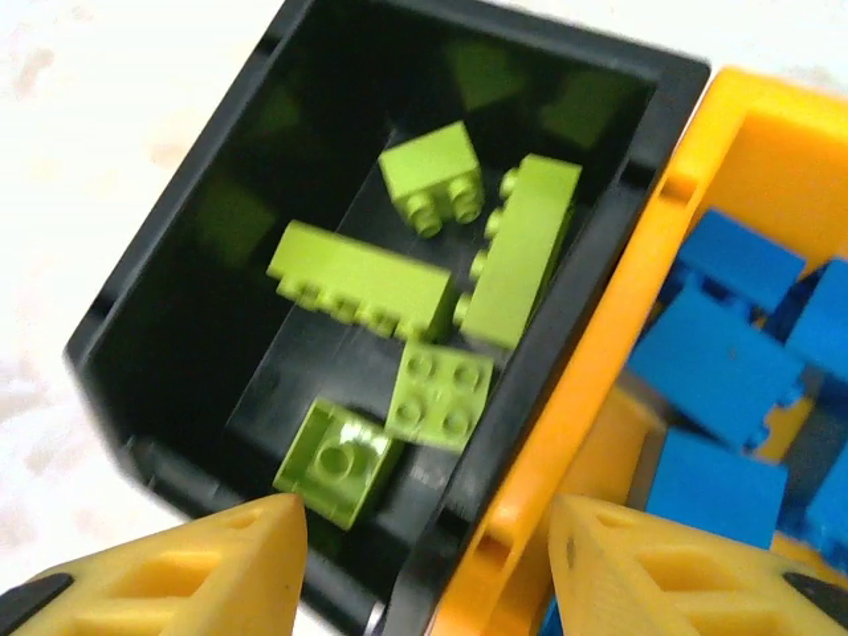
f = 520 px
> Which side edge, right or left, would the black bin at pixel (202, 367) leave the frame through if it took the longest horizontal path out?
Right
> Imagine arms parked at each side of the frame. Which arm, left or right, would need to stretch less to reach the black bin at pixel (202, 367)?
Left
